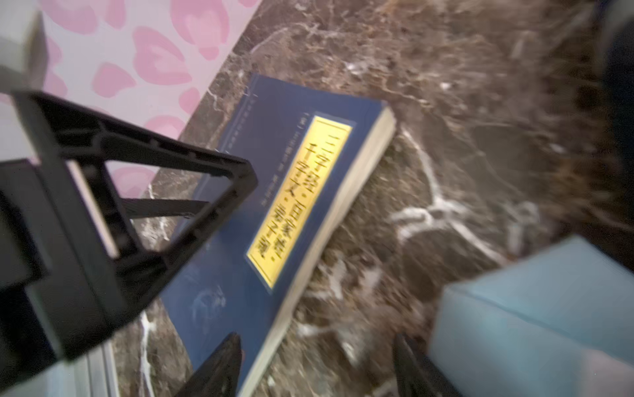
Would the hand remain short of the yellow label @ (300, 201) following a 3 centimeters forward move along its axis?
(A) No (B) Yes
B
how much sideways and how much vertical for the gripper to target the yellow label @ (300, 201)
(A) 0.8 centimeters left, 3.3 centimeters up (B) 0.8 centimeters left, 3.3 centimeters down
A
